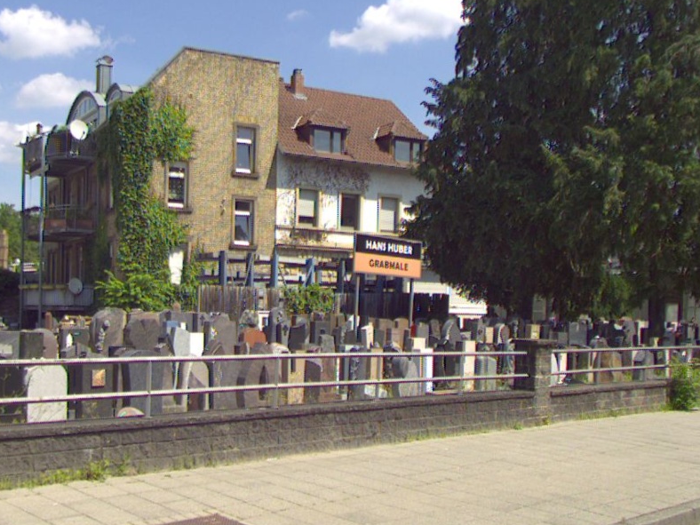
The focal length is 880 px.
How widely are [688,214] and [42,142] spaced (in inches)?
1062

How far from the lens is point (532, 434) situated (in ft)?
33.8

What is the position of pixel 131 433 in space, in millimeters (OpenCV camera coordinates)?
(-1755, 1317, 6843)

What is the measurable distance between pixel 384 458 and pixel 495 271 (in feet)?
64.7

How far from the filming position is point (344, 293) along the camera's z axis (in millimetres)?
28517

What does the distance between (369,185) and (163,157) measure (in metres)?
10.5

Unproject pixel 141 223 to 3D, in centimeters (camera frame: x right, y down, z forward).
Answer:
(-864, -158, 3579)

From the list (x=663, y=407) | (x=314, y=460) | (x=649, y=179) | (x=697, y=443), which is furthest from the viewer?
(x=649, y=179)

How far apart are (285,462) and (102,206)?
3248cm

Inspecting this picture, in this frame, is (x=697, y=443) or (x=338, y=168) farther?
(x=338, y=168)

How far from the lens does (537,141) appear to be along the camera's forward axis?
27.4 metres

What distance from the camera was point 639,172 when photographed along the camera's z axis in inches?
932

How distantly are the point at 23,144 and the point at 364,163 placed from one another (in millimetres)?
16732

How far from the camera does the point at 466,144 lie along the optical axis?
28.6m

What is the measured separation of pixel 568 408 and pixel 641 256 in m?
13.0

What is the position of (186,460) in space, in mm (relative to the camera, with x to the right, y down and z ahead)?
(-1386, 1610, 7258)

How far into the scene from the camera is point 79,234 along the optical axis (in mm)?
39477

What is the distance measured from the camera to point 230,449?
767 cm

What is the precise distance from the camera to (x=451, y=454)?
872cm

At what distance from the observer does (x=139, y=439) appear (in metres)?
6.94

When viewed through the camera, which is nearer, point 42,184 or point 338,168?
point 42,184

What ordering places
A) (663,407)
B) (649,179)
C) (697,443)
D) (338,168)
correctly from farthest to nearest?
(338,168) → (649,179) → (663,407) → (697,443)
